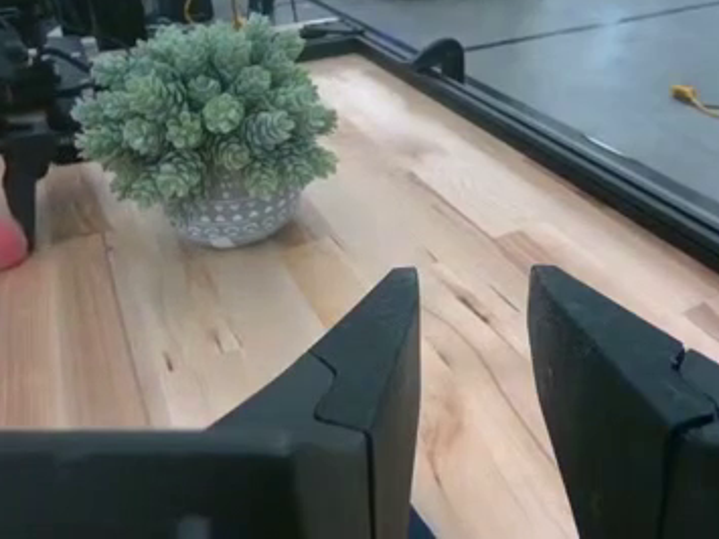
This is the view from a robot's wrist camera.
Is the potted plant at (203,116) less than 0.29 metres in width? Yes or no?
Yes
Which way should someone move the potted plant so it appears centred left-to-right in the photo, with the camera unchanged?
Right
